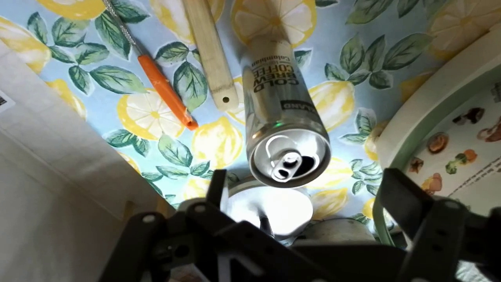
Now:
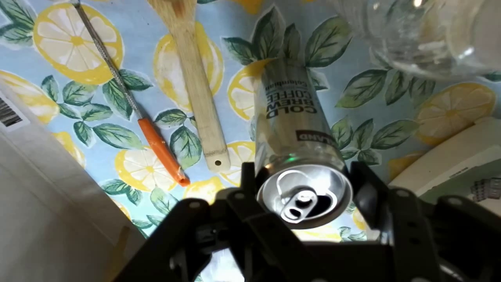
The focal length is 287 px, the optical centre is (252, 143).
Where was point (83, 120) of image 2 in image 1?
[79, 63]
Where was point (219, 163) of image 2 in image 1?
[227, 99]
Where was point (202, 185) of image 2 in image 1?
[210, 128]
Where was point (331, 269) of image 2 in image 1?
on the gripper
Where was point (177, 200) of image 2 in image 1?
[186, 148]
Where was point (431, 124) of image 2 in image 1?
[444, 36]
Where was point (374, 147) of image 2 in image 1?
[386, 68]
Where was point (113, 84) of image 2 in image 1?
[106, 17]
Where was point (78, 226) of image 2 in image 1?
[82, 205]
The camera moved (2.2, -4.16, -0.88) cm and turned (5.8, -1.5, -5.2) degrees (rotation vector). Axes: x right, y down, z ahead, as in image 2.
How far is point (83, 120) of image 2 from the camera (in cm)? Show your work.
Match in image 1: (79, 63)
Lens distortion: small
Without the rotation = (79, 63) rotated by (-5.8, 1.5, 5.2) degrees = (100, 80)
Disparity in y = 80 - 120 = -40 px
Pixels from centre = 80 - 143 = -63 px
Depth = (focal length * move down - pixels from centre * move ahead) / disparity = (287 * (-4.16) - (-63) * (-0.88)) / (-40) = (-1193.92 - 55.44) / (-40) = -1249.36 / (-40) = 31.2 cm
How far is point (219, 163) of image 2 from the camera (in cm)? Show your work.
Match in image 1: (227, 99)
Lens distortion: small
Without the rotation = (227, 99) rotated by (-5.8, 1.5, 5.2) degrees = (238, 127)
Disparity in y = 127 - 163 = -36 px
Pixels from centre = 127 - 143 = -16 px
Depth = (focal length * move down - pixels from centre * move ahead) / disparity = (287 * (-4.16) - (-16) * (-0.88)) / (-36) = (-1193.92 - 14.08) / (-36) = -1208 / (-36) = 33.6 cm
